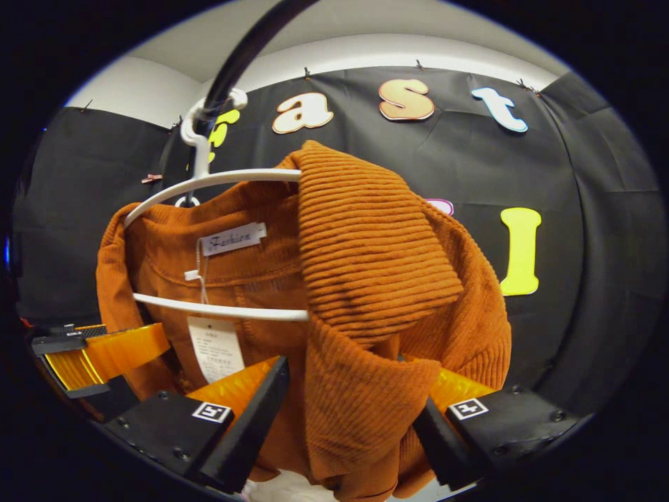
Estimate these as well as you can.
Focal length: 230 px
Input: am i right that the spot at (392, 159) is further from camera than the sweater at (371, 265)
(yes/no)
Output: Yes.
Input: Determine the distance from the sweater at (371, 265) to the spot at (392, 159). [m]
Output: Approximately 0.610 meters.
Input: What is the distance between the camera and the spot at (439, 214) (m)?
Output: Approximately 0.103 meters.
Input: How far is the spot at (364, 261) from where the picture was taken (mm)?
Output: Approximately 90 millimeters.
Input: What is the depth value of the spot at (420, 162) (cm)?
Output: Approximately 56.8 centimeters.
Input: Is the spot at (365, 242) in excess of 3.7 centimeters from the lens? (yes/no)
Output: Yes.
